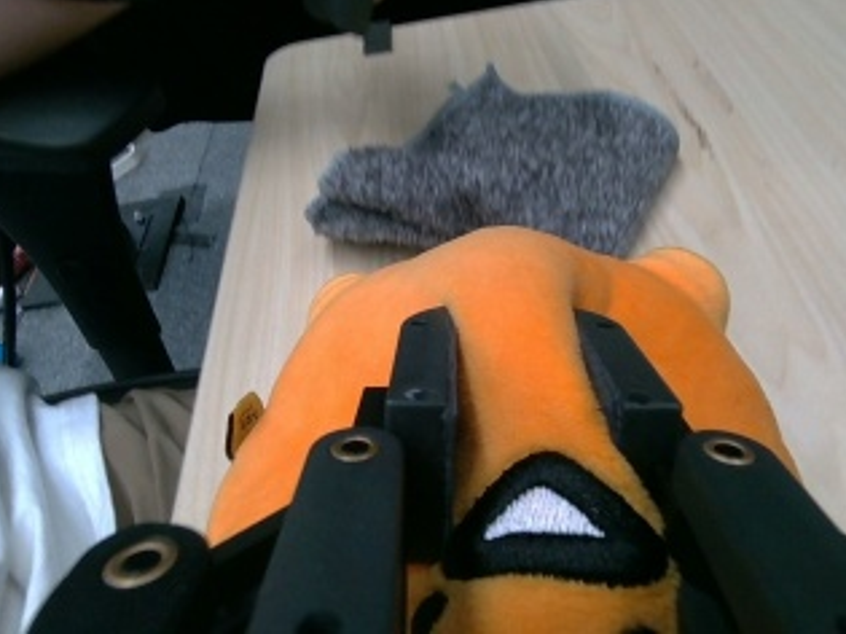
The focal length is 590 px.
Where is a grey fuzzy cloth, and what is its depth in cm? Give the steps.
Location: (549, 162)
Endpoints: (338, 155), (671, 164)
Size in the image = sqrt((671 - 338)^2 + (164 - 155)^2) = 333 px
Actual size: about 16.1 cm
Depth = focal length * actual size / size in the image = 590 * 16.1 / 333 = 28.5 cm
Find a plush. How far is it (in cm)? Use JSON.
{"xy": [546, 570], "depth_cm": 6.7}
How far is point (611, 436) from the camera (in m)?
0.078
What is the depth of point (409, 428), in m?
0.071
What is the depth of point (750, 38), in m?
0.376
